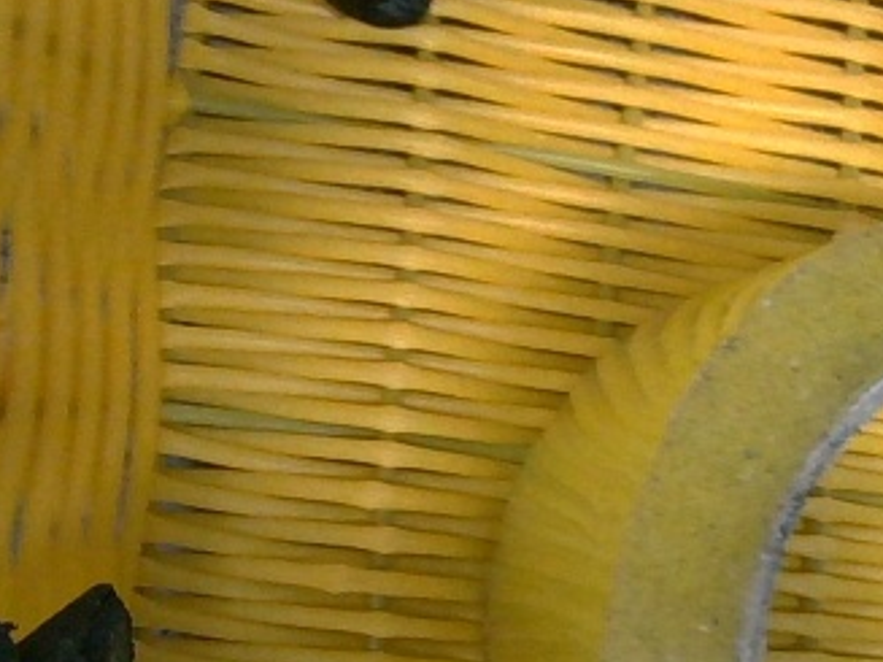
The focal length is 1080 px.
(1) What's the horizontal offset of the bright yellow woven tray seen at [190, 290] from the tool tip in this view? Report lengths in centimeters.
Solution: Probably 4.9 cm left.
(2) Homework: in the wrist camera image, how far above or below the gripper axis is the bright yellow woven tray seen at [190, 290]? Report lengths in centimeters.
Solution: Shift 0.9 cm up to line up.
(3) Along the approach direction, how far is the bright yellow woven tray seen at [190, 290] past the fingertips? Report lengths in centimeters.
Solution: 5.9 cm from the fingertips.
